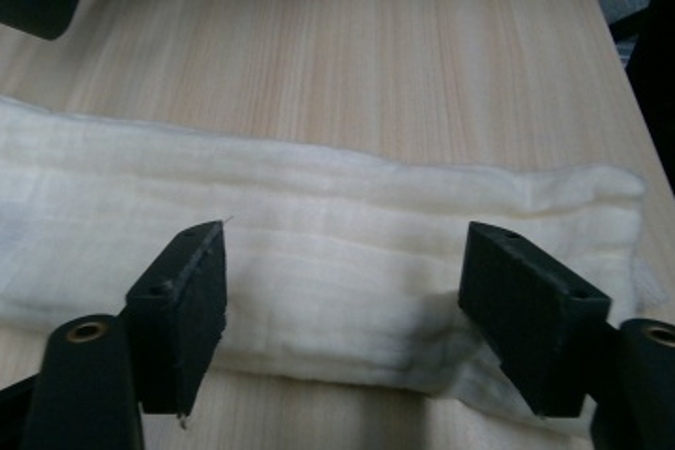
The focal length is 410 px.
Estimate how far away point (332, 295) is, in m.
0.12
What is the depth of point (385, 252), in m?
0.13
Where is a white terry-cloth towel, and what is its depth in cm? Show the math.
Pixel: (57, 195)
Edges: (252, 371), (280, 142)
Span in pixels = √((280 − 252)² + (371 − 142)²) = 231 px
Real span ≈ 7.5 cm
Depth = focal length × real span / span in pixels = 410 × 7.5 / 231 = 13.3 cm
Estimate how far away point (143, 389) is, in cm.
6.8
